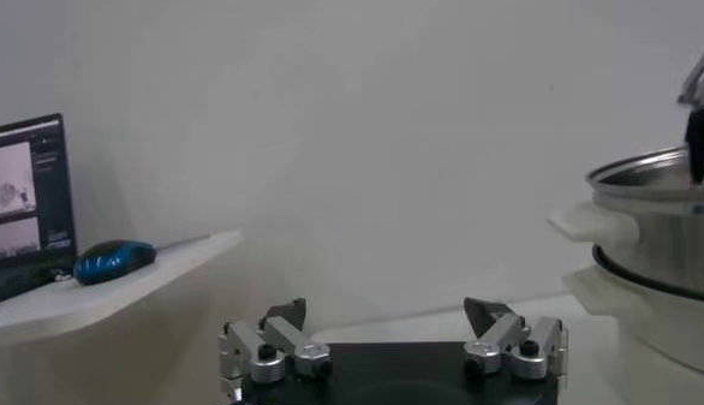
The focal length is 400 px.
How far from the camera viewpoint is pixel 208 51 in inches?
28.46

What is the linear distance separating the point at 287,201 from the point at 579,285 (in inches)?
19.67

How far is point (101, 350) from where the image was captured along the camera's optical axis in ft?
2.77

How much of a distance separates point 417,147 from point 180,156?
442mm

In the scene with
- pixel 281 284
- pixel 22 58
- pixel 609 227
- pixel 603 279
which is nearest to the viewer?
pixel 609 227

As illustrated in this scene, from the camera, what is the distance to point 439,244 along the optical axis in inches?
26.32

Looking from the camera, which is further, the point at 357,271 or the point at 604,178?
the point at 357,271

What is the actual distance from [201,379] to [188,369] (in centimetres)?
3.4

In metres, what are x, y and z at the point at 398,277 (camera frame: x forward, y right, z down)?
(0.690, 0.081, 0.131)

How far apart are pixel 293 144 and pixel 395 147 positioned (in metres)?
0.18

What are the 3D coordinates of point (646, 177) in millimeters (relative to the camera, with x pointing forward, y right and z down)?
(400, 305, -26)

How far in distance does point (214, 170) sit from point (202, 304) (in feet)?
0.87

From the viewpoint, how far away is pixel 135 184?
0.78 metres

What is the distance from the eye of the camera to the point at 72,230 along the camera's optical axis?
2.230ft

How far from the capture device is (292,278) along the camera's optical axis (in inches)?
28.87

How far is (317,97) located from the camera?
2.250ft

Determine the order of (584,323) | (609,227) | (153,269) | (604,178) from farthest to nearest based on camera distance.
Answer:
(584,323), (153,269), (604,178), (609,227)

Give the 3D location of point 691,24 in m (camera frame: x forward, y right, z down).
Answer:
(0.553, 0.480, -0.251)

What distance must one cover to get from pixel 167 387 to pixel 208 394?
9.4cm

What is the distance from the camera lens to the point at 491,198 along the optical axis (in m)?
0.64

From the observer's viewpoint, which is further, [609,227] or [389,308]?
[389,308]

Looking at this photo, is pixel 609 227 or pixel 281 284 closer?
pixel 609 227

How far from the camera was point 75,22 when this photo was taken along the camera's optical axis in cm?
77.6
